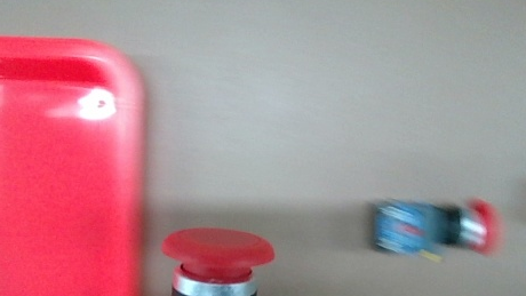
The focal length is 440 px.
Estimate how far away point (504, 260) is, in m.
0.331
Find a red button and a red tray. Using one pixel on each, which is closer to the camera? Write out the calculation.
Red button: at (218, 256), depth ≈ 14.0 cm
Red tray: at (5, 140), depth ≈ 31.8 cm
Compare the depths: 14.0 < 31.8
Closer: red button
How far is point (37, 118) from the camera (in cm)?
31.7
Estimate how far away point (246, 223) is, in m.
0.327
